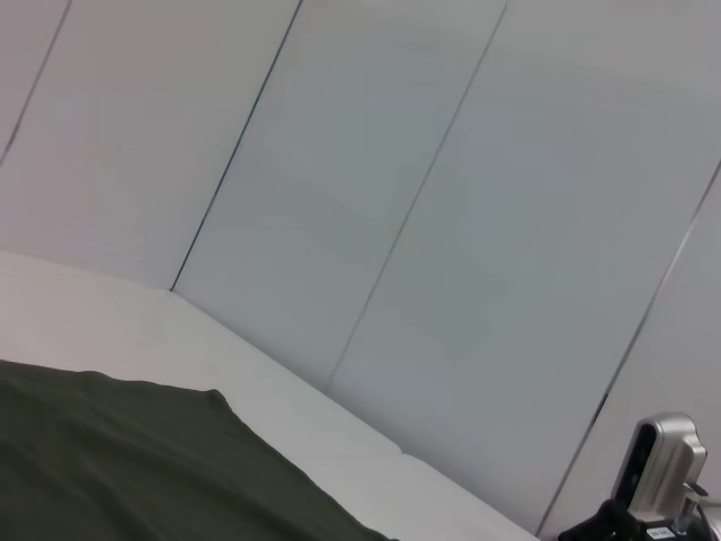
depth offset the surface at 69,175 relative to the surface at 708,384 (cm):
20.0
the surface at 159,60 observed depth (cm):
105.4
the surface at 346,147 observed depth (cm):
113.8
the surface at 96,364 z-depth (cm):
74.3
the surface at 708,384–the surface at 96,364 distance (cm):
70.9
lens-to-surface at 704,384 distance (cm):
83.5
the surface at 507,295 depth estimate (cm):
97.3
